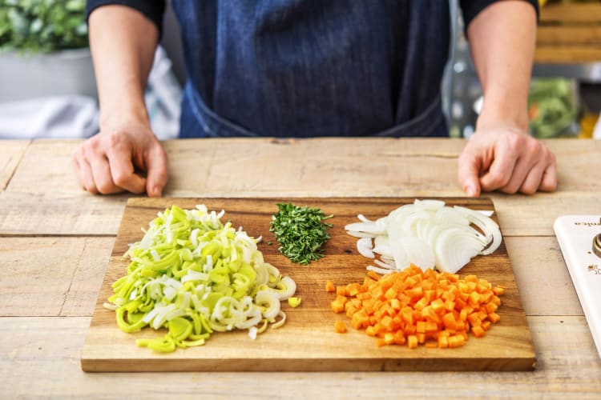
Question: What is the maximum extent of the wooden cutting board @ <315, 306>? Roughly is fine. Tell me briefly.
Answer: The span of the wooden cutting board @ <315, 306> along its longest direction is 39 centimeters.

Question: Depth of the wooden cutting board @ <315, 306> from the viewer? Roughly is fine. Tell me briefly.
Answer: The range from the camera to the wooden cutting board @ <315, 306> is 93 centimeters.

